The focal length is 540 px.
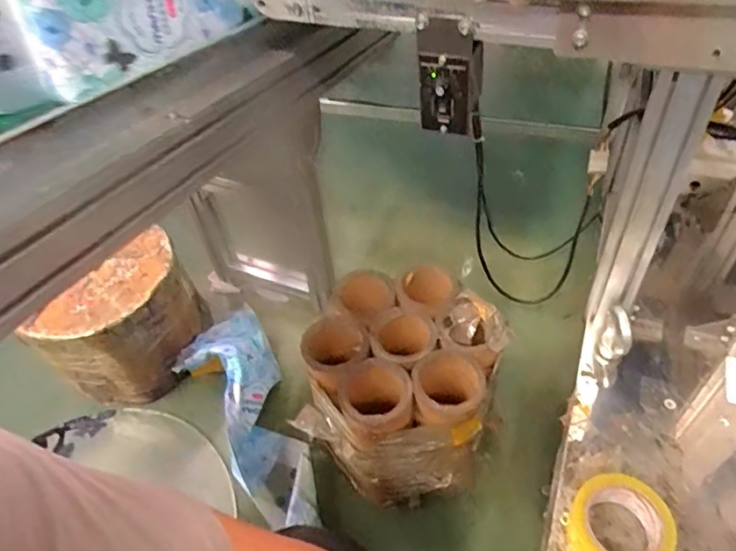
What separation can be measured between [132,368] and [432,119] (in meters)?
0.665

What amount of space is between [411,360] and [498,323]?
0.433 feet

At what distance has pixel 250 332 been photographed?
3.429 feet

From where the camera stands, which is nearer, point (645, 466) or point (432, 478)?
point (645, 466)

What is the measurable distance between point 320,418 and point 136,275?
0.412 m

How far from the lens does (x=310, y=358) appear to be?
74.6 cm

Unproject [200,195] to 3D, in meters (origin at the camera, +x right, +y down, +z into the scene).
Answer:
(-0.307, -0.148, 1.004)

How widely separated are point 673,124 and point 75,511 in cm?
62.8

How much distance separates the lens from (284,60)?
28.40 inches

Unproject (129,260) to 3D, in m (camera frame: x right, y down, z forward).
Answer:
(-0.417, -0.027, 0.966)

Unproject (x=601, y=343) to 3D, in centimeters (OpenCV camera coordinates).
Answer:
(35.5, 10.3, 80.9)

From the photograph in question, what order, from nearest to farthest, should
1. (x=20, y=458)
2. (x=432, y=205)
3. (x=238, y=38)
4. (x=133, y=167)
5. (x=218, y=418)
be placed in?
(x=20, y=458) < (x=133, y=167) < (x=238, y=38) < (x=218, y=418) < (x=432, y=205)

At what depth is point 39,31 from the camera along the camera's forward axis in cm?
54.8

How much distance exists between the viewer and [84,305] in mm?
900

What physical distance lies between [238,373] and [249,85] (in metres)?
0.493

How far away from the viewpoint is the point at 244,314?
103.8 cm

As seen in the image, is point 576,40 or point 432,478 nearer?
point 576,40

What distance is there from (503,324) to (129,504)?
0.546 metres

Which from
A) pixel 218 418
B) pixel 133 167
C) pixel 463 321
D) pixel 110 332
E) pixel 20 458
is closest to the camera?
pixel 20 458

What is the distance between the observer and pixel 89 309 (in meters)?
0.899

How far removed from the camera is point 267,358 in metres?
1.032

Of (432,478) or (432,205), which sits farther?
(432,205)

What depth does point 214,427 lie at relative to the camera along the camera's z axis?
1.024 metres
